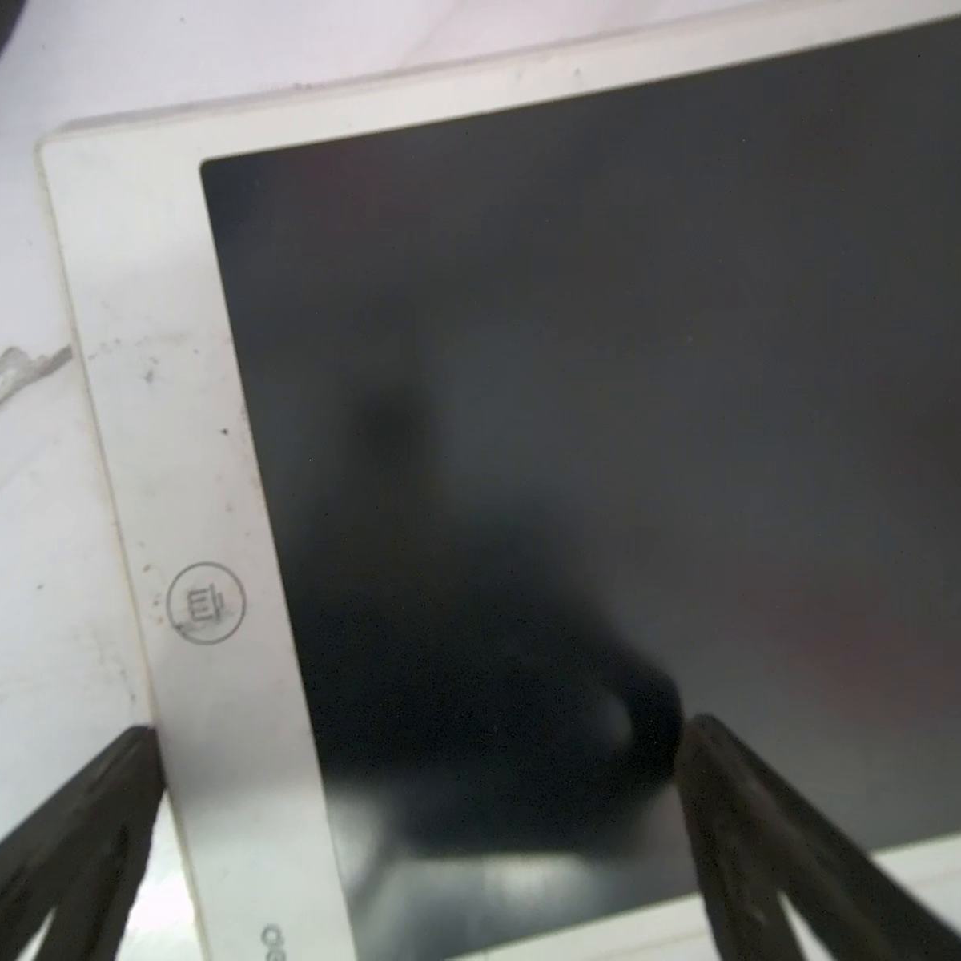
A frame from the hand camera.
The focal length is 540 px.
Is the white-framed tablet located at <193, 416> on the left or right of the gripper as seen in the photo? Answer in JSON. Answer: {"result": "left"}
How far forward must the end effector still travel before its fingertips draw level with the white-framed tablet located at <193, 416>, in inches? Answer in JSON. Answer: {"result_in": 1}
